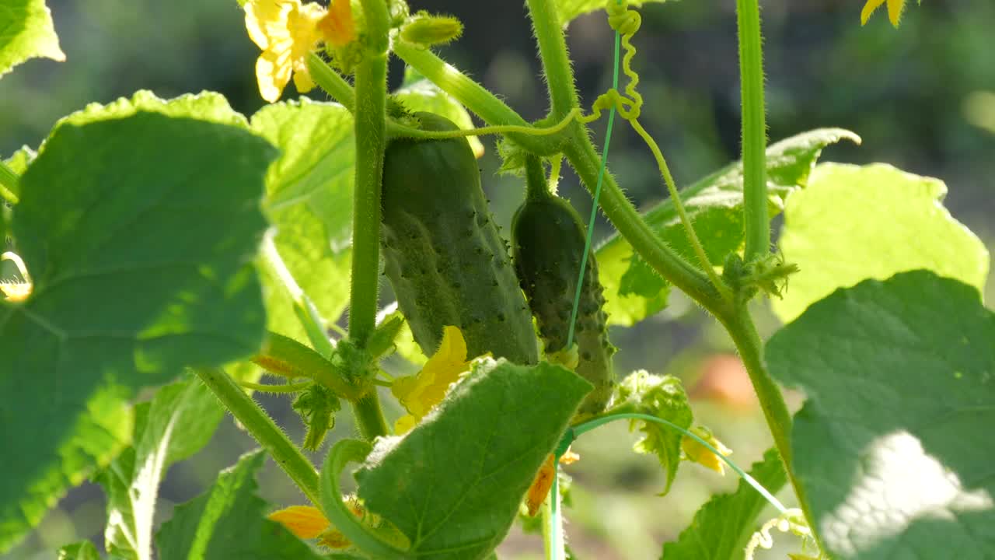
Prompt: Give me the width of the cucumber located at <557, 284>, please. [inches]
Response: 1 inch

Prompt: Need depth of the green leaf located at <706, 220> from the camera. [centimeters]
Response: 61 centimeters

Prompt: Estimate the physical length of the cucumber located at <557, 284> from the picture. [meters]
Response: 0.09 meters

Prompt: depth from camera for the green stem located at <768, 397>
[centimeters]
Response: 54 centimeters

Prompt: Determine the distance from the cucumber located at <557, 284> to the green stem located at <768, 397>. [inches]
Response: 3 inches

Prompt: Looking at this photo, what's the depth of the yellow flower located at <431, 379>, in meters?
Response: 0.52 meters

